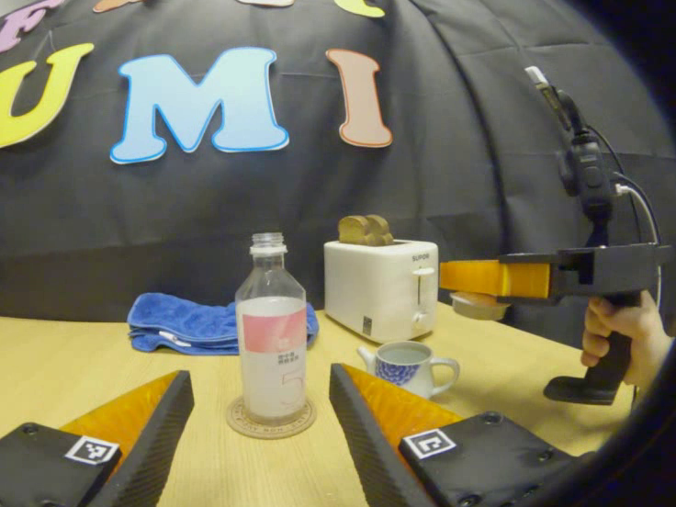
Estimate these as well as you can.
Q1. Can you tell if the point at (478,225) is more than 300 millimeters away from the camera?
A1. Yes

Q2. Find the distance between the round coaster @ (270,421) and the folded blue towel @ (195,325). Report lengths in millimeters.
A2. Around 316 millimeters

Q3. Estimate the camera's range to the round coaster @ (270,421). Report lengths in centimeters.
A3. Around 25.6 centimeters

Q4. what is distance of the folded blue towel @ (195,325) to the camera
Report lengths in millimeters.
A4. Around 492 millimeters

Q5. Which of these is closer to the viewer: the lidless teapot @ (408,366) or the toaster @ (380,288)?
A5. The lidless teapot

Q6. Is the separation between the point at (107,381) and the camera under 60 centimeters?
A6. Yes

